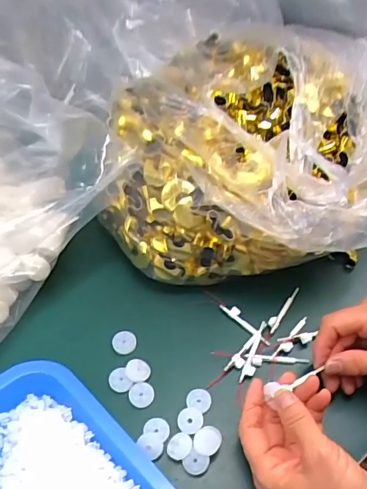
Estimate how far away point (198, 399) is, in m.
0.399
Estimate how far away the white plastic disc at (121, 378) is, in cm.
40.6
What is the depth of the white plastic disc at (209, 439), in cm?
37.7
